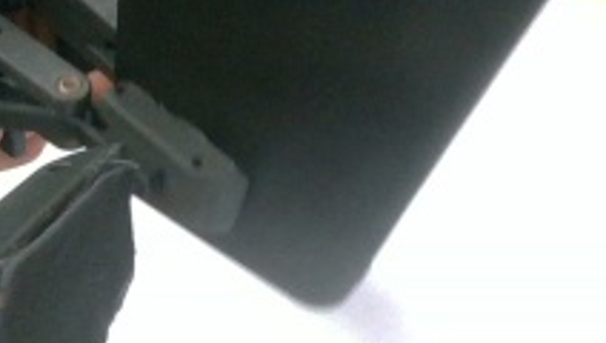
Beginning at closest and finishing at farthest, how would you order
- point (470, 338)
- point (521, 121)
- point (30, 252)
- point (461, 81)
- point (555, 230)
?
point (30, 252) → point (461, 81) → point (470, 338) → point (555, 230) → point (521, 121)

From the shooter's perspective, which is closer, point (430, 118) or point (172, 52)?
point (430, 118)

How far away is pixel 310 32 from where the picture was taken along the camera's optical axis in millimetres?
117

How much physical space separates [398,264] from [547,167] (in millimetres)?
111

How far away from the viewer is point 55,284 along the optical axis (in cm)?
7.3

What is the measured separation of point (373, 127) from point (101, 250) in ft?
0.196

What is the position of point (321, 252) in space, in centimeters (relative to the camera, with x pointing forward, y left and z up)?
(15.1, -0.5, -1.9)

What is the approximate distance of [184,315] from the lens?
313mm

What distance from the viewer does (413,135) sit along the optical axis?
0.390 ft

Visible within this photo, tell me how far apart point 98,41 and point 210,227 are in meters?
0.065

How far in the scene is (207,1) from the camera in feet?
0.408

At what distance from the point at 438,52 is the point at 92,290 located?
0.067 metres

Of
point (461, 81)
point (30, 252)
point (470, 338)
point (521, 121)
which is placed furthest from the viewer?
point (521, 121)

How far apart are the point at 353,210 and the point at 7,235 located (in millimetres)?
81

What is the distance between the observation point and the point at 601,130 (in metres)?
0.370

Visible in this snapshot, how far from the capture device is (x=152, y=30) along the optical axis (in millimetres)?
136

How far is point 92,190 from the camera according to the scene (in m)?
0.078

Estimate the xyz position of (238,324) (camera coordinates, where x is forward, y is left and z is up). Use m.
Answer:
(0.305, 0.031, -0.074)

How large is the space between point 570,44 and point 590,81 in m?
0.046

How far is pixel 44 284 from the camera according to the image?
7.0 cm

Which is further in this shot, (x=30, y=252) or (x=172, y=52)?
(x=172, y=52)

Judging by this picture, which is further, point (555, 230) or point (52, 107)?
point (555, 230)

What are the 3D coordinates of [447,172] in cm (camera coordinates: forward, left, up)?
(36.1, -8.4, -0.1)
